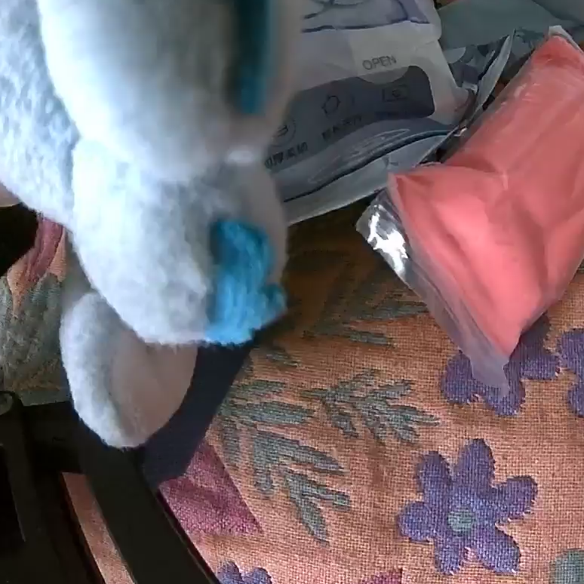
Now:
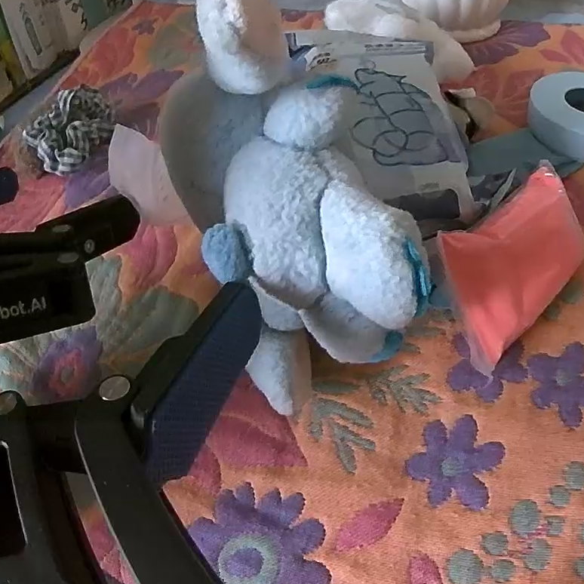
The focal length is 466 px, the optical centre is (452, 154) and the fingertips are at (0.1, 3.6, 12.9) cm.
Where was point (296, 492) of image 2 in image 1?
[258, 567]
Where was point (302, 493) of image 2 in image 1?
[265, 568]
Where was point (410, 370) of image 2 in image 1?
[385, 378]
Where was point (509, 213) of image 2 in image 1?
[513, 120]
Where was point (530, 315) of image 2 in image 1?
[559, 278]
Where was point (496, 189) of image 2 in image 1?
[484, 68]
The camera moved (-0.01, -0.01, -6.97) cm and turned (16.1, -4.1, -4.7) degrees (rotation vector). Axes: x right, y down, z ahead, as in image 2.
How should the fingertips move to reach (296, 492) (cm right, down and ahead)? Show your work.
Same point in image 1: (258, 567)
Lens distortion: too large to triangulate
Depth ≈ 11.2 cm
Right of the camera ≈ -4.9 cm
Down from the camera ≈ 10.6 cm
From the fingertips = (right, down, depth) - fingertips = (-4.9, 10.6, 11.2) - (0.1, 3.6, 12.9) = (-5.0, 7.0, -1.7) cm
Between the fingers? no
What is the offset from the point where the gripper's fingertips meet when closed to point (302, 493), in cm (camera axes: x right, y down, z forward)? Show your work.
Same point in image 1: (265, 568)
Lens distortion: too large to triangulate
Depth ≈ 11.3 cm
Right of the camera ≈ -4.7 cm
Down from the camera ≈ 10.7 cm
From the fingertips = (right, down, depth) - fingertips = (-4.7, 10.7, 11.3) - (0.1, 3.6, 12.9) = (-4.8, 7.1, -1.6) cm
Between the fingers? no
